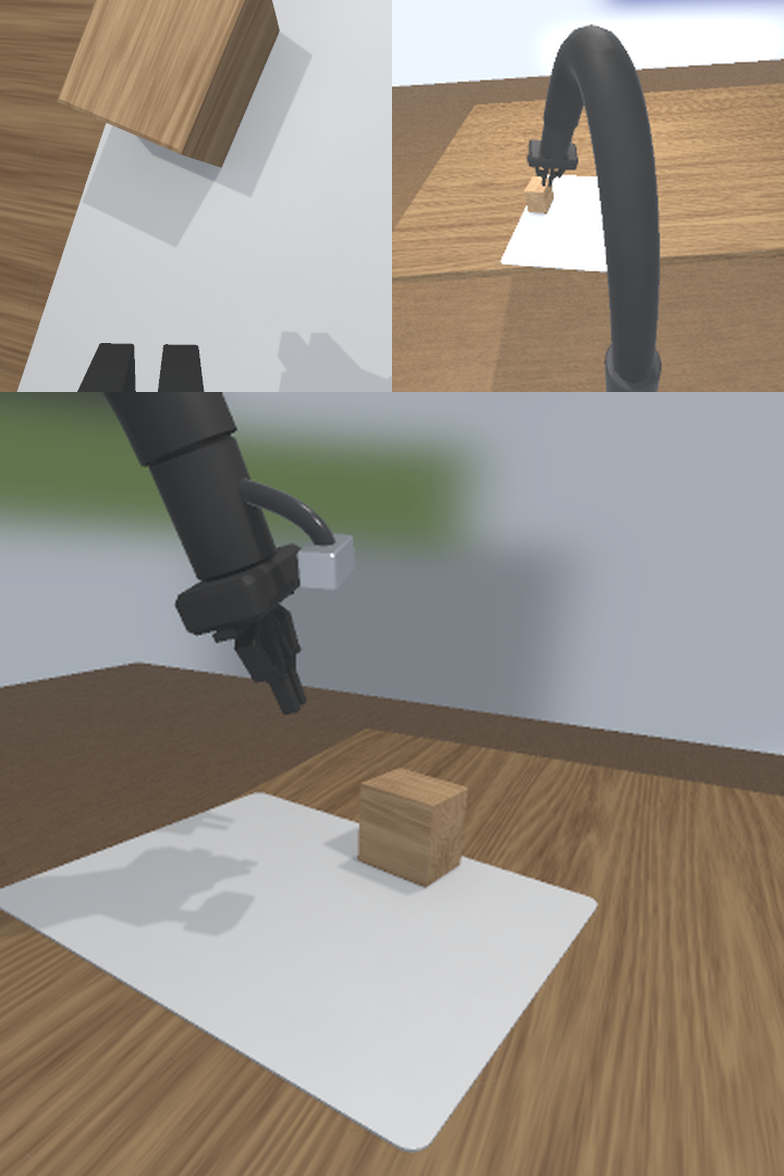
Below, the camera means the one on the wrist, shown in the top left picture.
* **in-plane offset from the gripper's centerline to the block:** 0.0 inches to the right, 2.3 inches up
* **gripper approach distance the block:** 3.2 inches
